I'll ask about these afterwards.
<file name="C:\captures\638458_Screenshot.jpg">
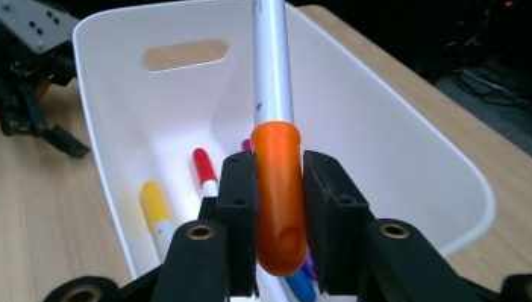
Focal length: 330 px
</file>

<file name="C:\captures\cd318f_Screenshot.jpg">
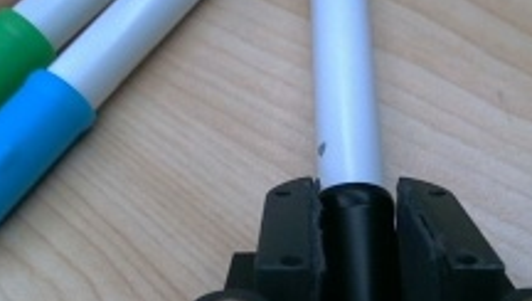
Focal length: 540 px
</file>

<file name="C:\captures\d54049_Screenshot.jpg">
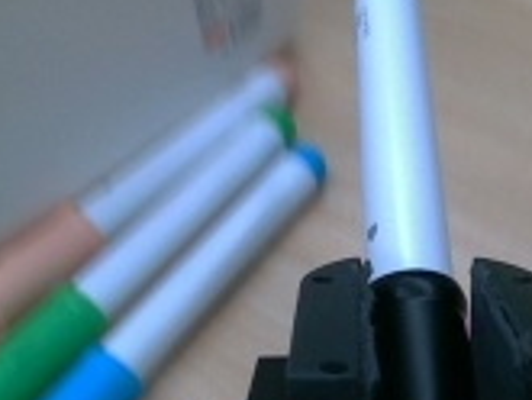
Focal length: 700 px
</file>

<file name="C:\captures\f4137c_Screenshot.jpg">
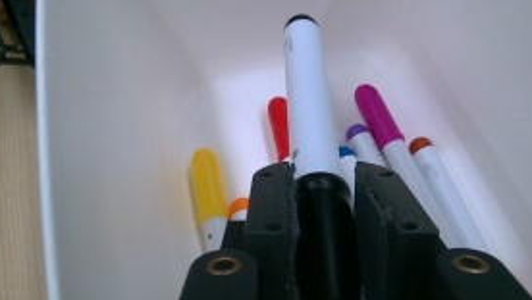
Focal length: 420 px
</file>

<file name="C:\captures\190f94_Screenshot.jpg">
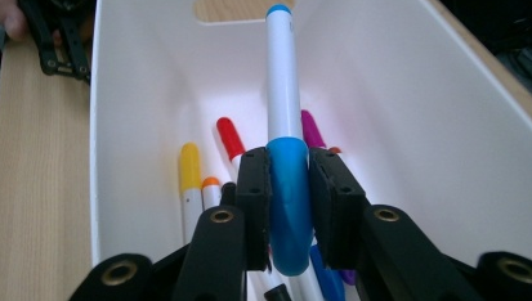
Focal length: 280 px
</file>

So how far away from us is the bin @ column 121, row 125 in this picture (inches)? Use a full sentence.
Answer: The image puts the bin @ column 121, row 125 at a depth of 5.1 inches.
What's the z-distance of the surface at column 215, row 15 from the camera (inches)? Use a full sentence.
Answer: The surface at column 215, row 15 appears at a camera distance of 14.2 inches.
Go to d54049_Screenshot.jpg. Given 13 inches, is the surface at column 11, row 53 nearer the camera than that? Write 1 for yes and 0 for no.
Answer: 1
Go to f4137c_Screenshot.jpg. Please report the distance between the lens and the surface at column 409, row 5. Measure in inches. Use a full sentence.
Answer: The surface at column 409, row 5 sits 9.7 inches from the camera.
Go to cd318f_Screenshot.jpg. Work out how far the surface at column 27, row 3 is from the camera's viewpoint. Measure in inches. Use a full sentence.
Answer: By my estimate, the surface at column 27, row 3 is 5.6 inches from the camera.
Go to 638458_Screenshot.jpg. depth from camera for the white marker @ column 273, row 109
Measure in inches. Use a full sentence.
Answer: Measured from the camera, the white marker @ column 273, row 109 is 5.2 inches away.
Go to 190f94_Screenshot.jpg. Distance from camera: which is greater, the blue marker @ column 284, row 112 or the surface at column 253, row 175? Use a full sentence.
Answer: Between the surface at column 253, row 175 and the blue marker @ column 284, row 112, the one that lies farther from the camera is the blue marker @ column 284, row 112.
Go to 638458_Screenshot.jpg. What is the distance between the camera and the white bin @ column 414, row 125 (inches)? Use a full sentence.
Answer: From where the picture was taken, the white bin @ column 414, row 125 is about 8.2 inches away.
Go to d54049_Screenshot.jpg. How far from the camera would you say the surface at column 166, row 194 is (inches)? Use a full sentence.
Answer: The distance from the camera to the surface at column 166, row 194 is 8.7 inches.
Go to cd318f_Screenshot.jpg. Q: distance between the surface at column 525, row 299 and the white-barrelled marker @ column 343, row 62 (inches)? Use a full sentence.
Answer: The estimated distance from the white-barrelled marker @ column 343, row 62 to the surface at column 525, row 299 is 2.5 inches.
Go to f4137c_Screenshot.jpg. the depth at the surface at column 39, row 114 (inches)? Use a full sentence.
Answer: Relative to the camera, the surface at column 39, row 114 sits at a depth of 4.1 inches.
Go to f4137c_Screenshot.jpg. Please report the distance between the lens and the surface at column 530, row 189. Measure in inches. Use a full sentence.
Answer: The camera's distance to the surface at column 530, row 189 comes out to 7.7 inches.
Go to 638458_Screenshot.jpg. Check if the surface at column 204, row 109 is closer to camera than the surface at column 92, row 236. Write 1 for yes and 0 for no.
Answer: 0
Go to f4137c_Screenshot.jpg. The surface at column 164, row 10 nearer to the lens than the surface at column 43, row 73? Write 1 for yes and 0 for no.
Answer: 0
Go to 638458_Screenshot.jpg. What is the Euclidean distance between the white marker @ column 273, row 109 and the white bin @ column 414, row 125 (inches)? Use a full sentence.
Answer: The white marker @ column 273, row 109 and the white bin @ column 414, row 125 are 4.6 inches apart.
